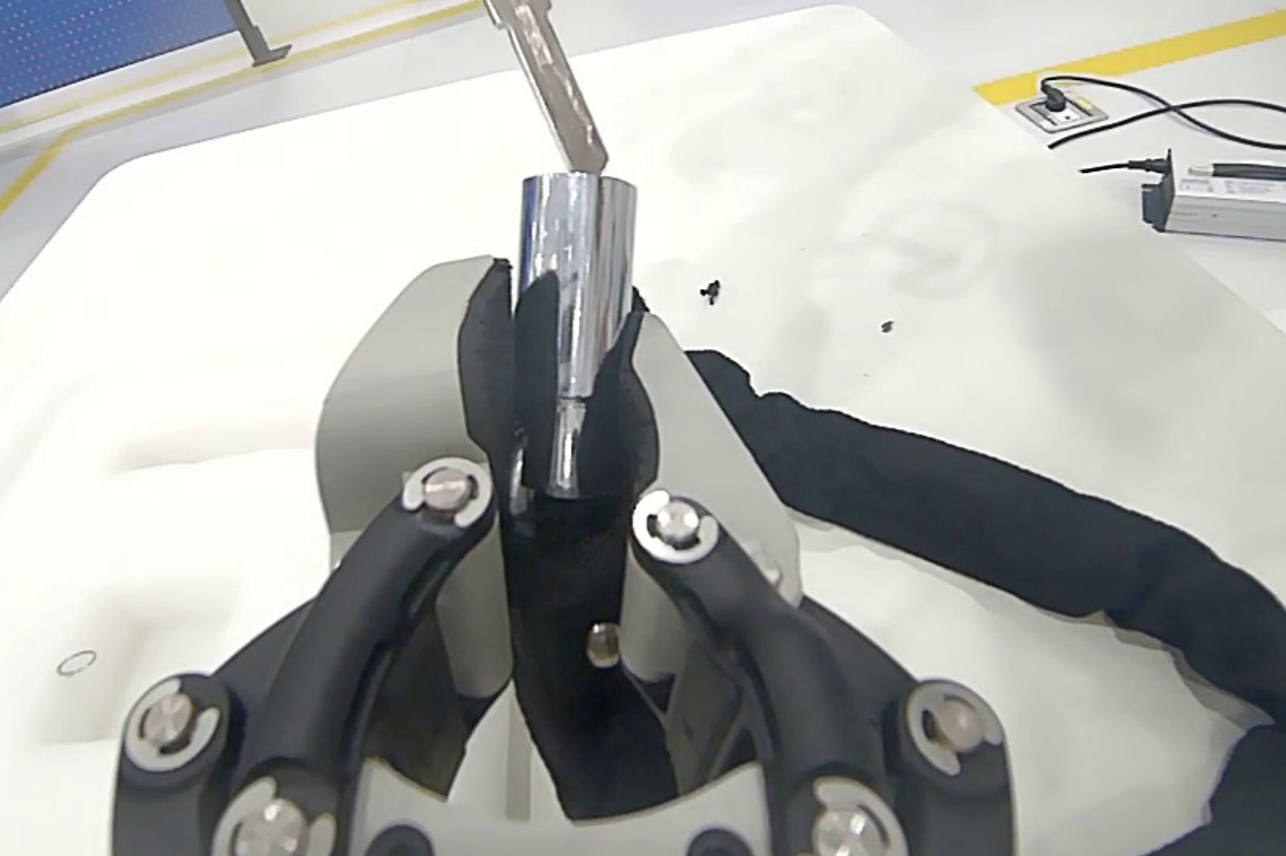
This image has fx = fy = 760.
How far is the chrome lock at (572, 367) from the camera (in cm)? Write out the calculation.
Actual size ≈ 5.2 cm
Endpoints: (568, 495), (580, 172)
Size in pixels = sqrt((580 - 568)^2 + (495 - 172)^2) = 323 px
Depth = focal length * actual size / size in pixels = 760 * 5.2 / 323 = 12.2 cm
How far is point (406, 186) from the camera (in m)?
0.467
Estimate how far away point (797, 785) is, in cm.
6.2
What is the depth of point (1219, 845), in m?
0.141
